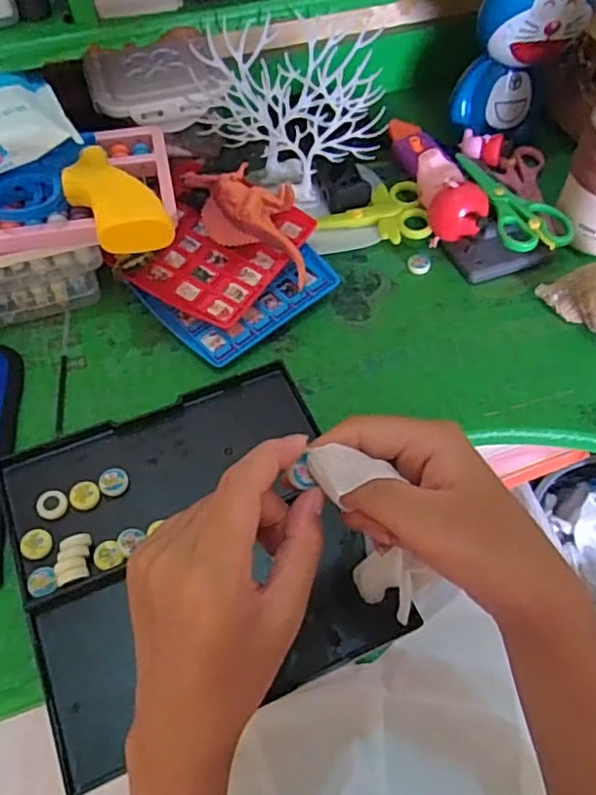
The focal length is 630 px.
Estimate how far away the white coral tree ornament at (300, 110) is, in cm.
50.2
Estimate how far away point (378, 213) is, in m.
0.52
